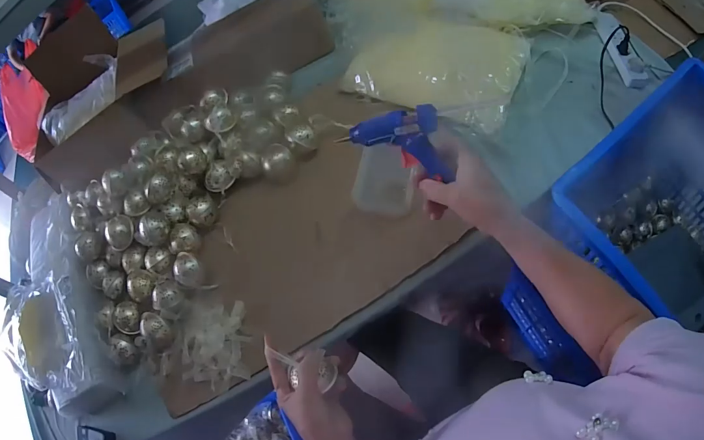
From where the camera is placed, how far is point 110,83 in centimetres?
61.8

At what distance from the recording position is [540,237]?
38.9cm

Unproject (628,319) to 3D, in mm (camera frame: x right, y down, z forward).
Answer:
(321, 123, 378)

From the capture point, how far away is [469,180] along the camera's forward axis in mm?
411

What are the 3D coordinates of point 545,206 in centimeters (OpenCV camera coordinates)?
(27.6, -1.6, 52.7)

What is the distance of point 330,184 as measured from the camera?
1.991ft

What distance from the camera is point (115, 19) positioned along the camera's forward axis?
187.9 centimetres

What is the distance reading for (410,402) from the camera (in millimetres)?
679

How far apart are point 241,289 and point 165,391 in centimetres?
21.4

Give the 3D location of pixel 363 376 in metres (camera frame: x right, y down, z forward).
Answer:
(0.022, 0.318, 0.768)

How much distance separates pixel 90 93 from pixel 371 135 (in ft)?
1.907

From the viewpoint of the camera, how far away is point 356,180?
0.583 metres

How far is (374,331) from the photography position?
2.202 feet

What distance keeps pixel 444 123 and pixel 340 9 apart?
0.351 metres

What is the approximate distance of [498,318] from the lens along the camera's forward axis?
1.091 meters

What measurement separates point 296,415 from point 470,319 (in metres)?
0.805
